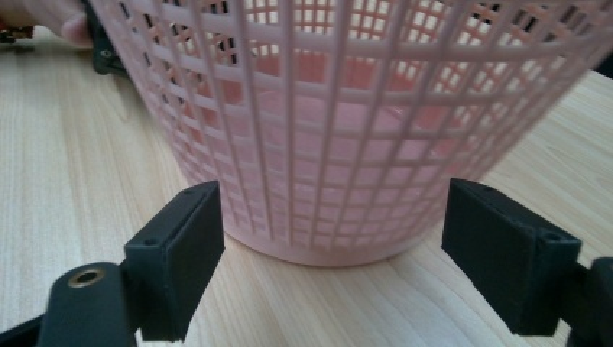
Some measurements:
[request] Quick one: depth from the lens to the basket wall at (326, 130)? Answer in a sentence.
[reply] It's about 8.2 centimeters away.
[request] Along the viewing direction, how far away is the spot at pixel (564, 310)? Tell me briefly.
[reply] Maybe 6.6 centimeters.
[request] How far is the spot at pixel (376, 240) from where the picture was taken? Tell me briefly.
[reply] Looks like 16.0 centimeters.
